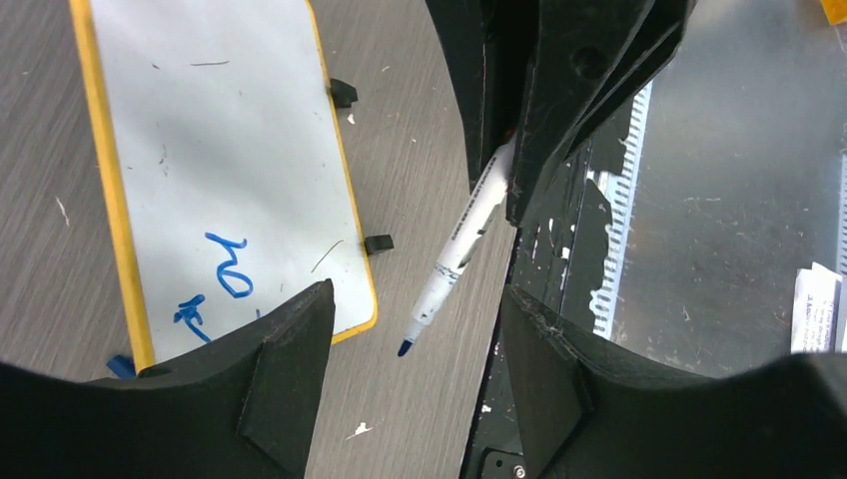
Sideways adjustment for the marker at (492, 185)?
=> It's 2.5 centimetres right.
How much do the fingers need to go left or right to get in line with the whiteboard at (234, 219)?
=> 10.2 centimetres left, more or less.
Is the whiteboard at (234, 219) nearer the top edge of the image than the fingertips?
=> Yes.
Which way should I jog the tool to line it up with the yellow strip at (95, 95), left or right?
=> I'm going with left.
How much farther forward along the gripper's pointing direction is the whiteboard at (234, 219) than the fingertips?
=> It's 8.0 centimetres.
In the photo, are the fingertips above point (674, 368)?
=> Yes.
